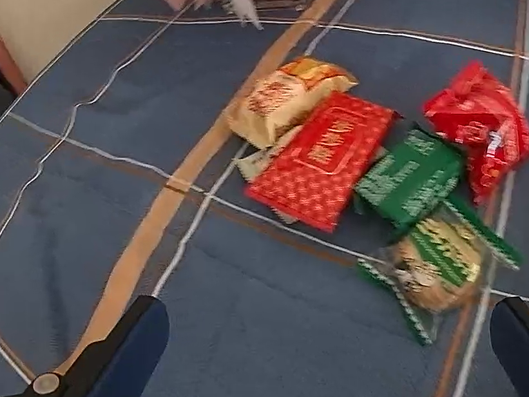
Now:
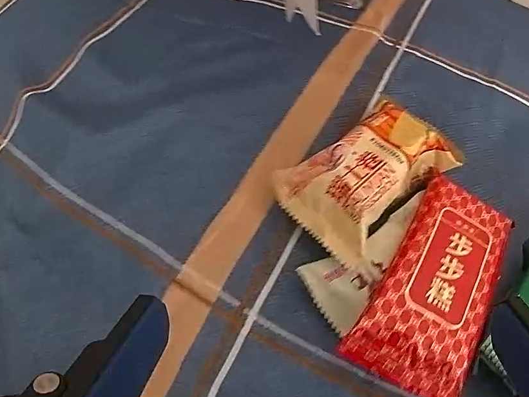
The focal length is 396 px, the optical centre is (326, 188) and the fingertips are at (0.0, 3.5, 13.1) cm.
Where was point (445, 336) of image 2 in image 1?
[322, 178]
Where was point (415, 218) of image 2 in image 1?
[312, 117]
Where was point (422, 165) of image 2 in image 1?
[325, 89]
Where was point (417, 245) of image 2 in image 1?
[308, 130]
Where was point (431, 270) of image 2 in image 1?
[313, 141]
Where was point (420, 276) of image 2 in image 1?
[305, 146]
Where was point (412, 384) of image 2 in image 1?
[298, 211]
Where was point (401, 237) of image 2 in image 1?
[300, 129]
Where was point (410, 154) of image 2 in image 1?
[306, 79]
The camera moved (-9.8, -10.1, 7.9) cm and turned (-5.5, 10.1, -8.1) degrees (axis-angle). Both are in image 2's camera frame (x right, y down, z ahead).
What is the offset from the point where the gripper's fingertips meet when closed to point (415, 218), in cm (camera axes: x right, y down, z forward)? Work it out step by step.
Match in image 1: (312, 117)
Lens distortion: small
Corrected for the turn = (312, 117) rotated by (5.5, -10.1, 8.1) degrees = (253, 69)
Shift in x = 253 - 415 = -162 px
Pixels from centre = 253 - 326 = -73 px
Depth = (focal length × move right - pixels from centre × move ahead) / shift = (396 × (-9.8) - (-73) × 7.9) / (-162) = (-3880.8 - (-576.7)) / (-162) = -3304.1 / (-162) = 20.4 cm
Right of the camera = (x - centre x) × depth / focal length = (415 - 326) × 20.4 / 396 = 4.6 cm
Down from the camera = (y - centre y) × depth / focal length = (218 - 188) × 20.4 / 396 = 1.5 cm
From the fingertips = (right, down, depth) - fingertips = (4.6, 1.5, 20.4) - (0.0, 3.5, 13.1) = (4.6, -2.0, 7.3) cm
Between the fingers? no
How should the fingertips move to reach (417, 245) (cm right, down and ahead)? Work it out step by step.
Match in image 1: (308, 130)
Lens distortion: small
Corrected for the turn = (308, 130) rotated by (5.5, -10.1, 8.1) degrees = (247, 82)
Shift in x = 247 - 417 = -170 px
Pixels from centre = 247 - 326 = -79 px
Depth = (focal length × move right - pixels from centre × move ahead) / shift = (396 × (-9.8) - (-79) × 7.9) / (-170) = (-3880.8 - (-624.1)) / (-170) = -3256.7 / (-170) = 19.2 cm
Right of the camera = (x - centre x) × depth / focal length = (417 - 326) × 19.2 / 396 = 4.4 cm
Down from the camera = (y - centre y) × depth / focal length = (245 - 188) × 19.2 / 396 = 2.8 cm
From the fingertips = (right, down, depth) - fingertips = (4.4, 2.8, 19.2) - (0.0, 3.5, 13.1) = (4.4, -0.7, 6.1) cm
Between the fingers? no
